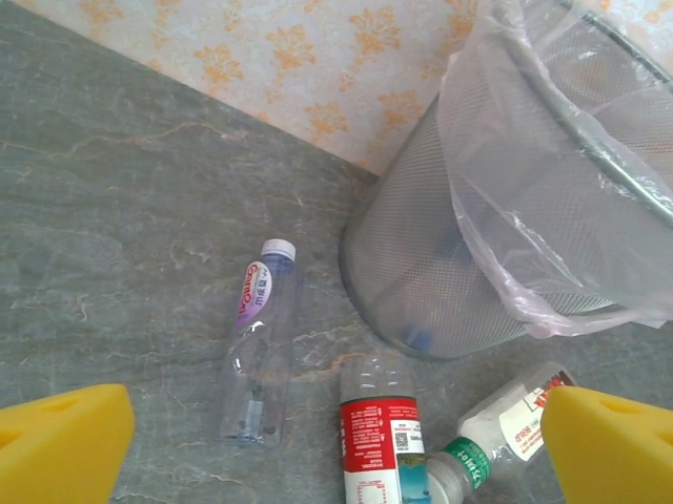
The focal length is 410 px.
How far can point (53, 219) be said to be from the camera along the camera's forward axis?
35.3 centimetres

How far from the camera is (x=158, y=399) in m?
0.320

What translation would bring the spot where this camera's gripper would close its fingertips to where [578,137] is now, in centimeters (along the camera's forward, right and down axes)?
(11.2, 12.3, -9.3)

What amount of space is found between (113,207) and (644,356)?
2.466 ft

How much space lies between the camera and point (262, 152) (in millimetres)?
497

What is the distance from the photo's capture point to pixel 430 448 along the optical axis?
39.8cm

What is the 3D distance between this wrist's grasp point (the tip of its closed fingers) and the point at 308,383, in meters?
0.298

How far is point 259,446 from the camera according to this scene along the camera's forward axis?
1.093ft

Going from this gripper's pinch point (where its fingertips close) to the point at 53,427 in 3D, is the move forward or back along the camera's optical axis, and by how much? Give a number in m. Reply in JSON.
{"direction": "back", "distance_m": 0.024}

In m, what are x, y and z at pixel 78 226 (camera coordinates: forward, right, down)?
(0.359, -0.222, -0.023)

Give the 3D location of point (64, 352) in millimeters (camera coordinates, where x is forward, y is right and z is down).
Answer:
(309, -201, 75)

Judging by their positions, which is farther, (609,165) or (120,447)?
(609,165)

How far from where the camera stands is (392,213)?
1.250 feet

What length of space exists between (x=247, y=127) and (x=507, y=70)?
344 mm

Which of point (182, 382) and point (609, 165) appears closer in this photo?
point (609, 165)

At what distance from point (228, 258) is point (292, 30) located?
255 mm

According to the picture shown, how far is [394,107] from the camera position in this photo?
1.625 feet

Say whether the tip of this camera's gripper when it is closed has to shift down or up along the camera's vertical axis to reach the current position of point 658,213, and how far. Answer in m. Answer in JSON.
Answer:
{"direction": "up", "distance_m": 0.054}

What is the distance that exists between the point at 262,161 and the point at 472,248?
0.288 metres

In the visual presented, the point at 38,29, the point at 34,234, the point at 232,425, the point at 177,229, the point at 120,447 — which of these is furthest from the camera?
the point at 38,29

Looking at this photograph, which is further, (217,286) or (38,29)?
(38,29)

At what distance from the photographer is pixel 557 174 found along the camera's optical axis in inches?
8.79

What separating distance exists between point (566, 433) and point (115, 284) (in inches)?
13.83

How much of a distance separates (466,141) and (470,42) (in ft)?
0.223

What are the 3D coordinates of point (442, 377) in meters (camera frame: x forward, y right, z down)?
(0.447, 0.120, 0.135)

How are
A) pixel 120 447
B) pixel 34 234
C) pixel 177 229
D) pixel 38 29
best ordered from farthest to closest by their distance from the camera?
pixel 38 29
pixel 177 229
pixel 34 234
pixel 120 447

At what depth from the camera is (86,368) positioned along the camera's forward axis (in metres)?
0.310
